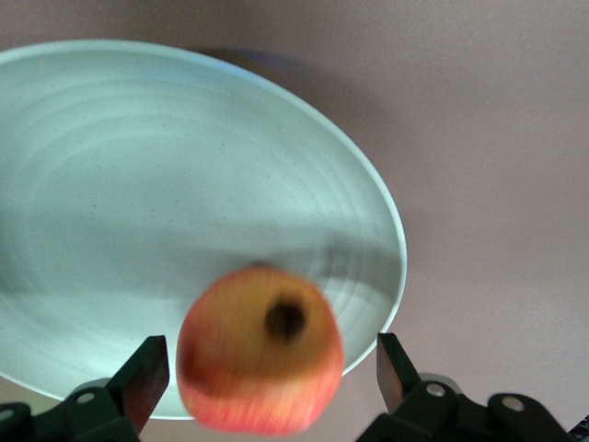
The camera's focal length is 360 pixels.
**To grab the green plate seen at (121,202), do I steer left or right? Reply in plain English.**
The side of the gripper that the green plate seen at (121,202) is on is the left.

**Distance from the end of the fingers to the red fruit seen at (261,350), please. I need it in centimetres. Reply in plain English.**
The red fruit seen at (261,350) lies roughly 2.0 cm from the fingertips.

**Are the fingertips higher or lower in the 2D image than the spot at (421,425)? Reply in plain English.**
In the 2D image, the fingertips appear higher than the spot at (421,425).

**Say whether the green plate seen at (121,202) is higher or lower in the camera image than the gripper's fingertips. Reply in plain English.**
The green plate seen at (121,202) is higher in the camera image.

